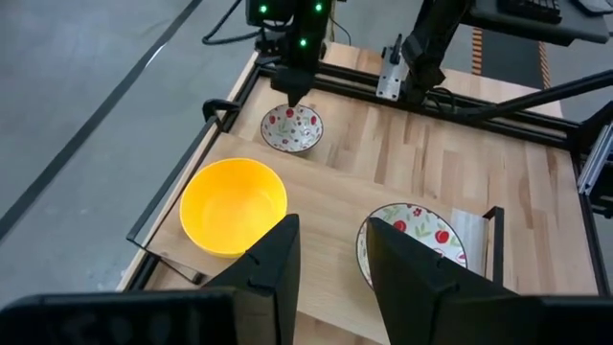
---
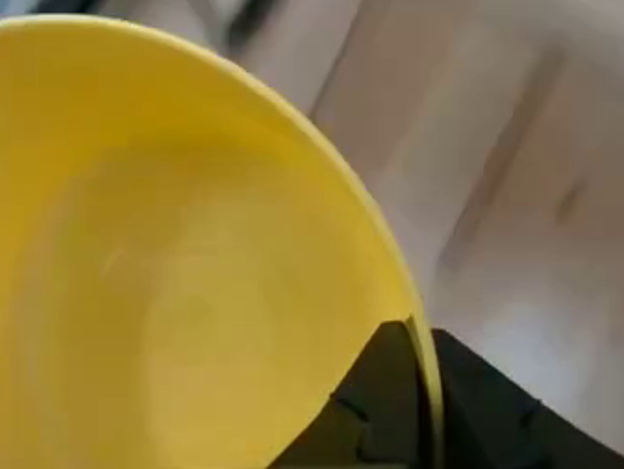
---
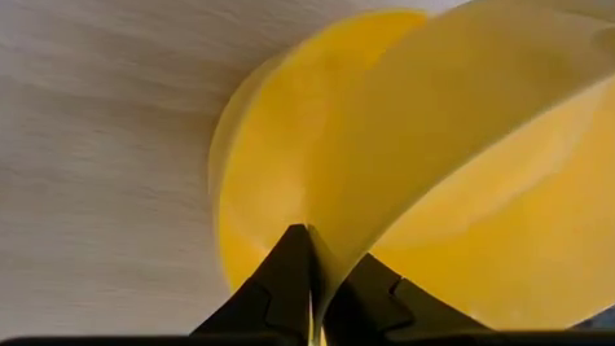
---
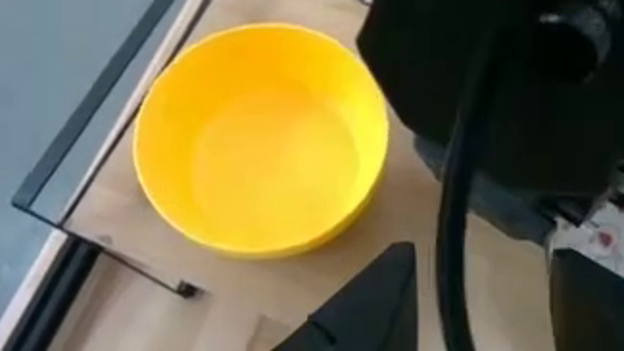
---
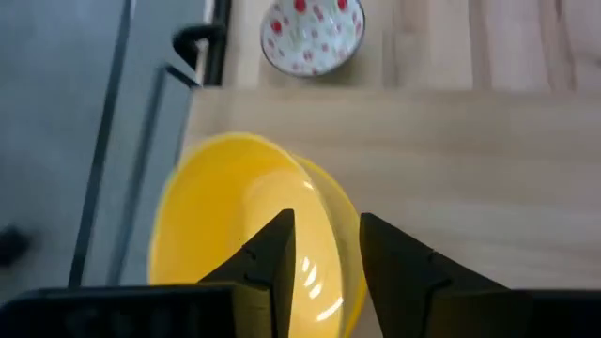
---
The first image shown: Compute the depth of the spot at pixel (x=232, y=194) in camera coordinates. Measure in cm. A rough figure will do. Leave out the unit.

42

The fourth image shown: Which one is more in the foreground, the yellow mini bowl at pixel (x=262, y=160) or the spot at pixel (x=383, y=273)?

spot at pixel (x=383, y=273)

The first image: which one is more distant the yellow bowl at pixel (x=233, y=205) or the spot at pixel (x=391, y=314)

yellow bowl at pixel (x=233, y=205)

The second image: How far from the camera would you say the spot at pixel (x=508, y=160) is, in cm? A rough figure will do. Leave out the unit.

33

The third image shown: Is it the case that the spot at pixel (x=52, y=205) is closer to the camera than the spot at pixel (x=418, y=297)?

nope

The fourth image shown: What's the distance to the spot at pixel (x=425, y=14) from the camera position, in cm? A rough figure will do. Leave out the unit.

13

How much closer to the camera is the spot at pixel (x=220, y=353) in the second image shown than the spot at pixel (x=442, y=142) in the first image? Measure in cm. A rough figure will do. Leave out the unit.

55

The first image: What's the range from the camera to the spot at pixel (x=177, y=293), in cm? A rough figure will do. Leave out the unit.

4

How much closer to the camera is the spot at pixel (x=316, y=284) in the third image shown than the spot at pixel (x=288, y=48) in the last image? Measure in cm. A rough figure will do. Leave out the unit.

29

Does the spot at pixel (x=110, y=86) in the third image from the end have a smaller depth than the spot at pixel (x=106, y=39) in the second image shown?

nope

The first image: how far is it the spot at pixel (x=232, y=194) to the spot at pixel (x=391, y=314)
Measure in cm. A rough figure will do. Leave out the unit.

36

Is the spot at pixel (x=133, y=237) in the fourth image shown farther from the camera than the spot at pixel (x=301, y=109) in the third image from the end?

yep

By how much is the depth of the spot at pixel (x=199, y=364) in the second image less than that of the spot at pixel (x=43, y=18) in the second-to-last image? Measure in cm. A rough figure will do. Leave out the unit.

142

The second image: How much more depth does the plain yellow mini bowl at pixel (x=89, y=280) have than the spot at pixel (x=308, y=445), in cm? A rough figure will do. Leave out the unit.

9

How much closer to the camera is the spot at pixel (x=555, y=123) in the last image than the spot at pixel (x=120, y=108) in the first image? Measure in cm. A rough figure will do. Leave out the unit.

148

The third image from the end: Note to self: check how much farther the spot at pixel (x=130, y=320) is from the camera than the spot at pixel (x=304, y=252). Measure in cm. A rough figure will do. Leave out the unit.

8

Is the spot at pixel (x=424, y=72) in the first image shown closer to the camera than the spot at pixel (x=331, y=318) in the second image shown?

nope

